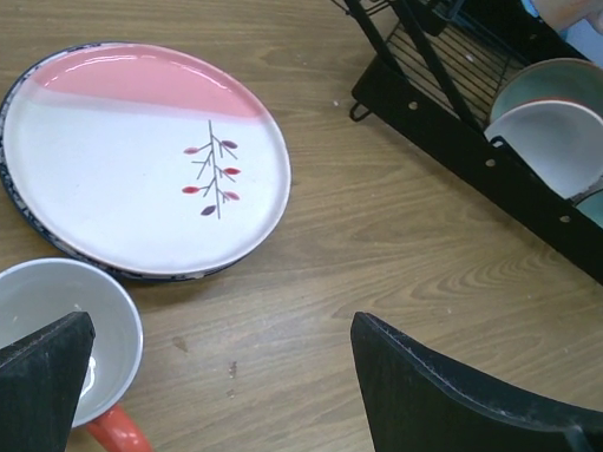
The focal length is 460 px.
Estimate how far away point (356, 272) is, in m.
0.418
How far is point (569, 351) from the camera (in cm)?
47.2
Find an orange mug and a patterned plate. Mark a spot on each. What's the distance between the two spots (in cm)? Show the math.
Orange mug: at (37, 292), depth: about 23.9 cm
Patterned plate: at (144, 162), depth: about 33.8 cm
Offset across the image: about 9.6 cm
Depth offset = 33.8 - 23.9 = 9.9 cm
Distance = sqrt(offset across the image^2 + depth offset^2) = sqrt(9.6^2 + 9.9^2) = 13.8 cm
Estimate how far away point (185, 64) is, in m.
0.391
